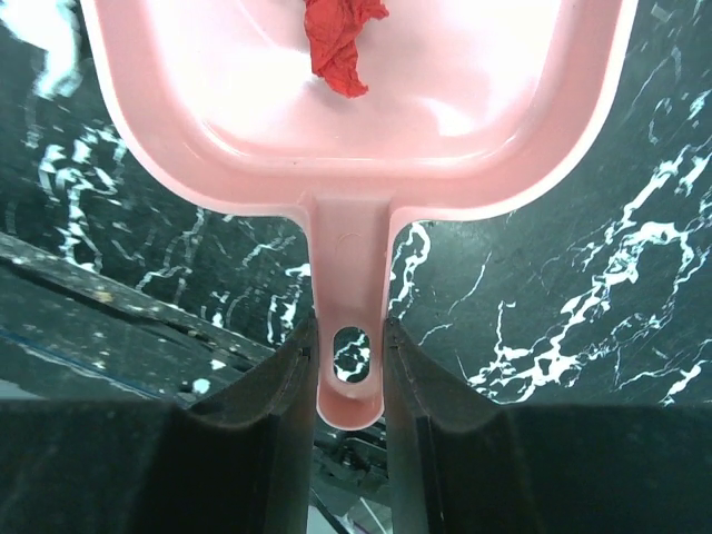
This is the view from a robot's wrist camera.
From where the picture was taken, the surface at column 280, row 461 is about 67 mm away.
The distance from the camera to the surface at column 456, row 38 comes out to 130 mm.
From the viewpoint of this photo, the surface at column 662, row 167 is 250 mm away.
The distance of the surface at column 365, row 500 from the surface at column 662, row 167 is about 369 mm.
